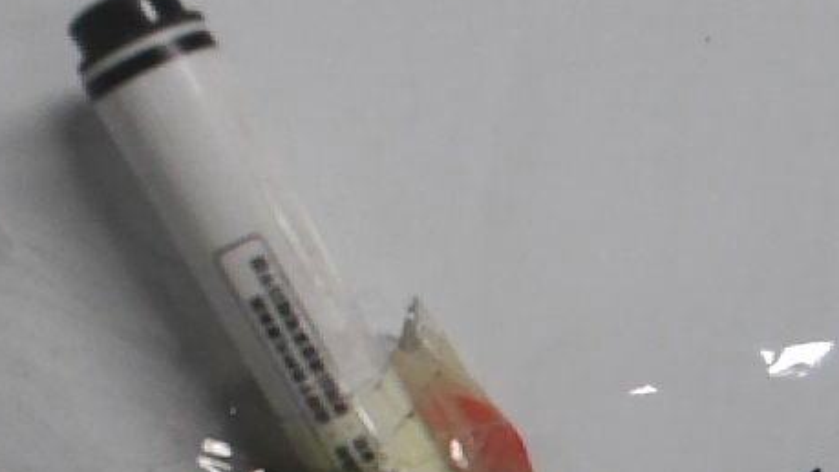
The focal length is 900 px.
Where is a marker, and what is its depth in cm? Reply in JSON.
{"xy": [158, 85], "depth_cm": 9.4}
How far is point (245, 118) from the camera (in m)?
0.101
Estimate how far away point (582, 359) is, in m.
0.137
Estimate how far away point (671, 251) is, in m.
0.142
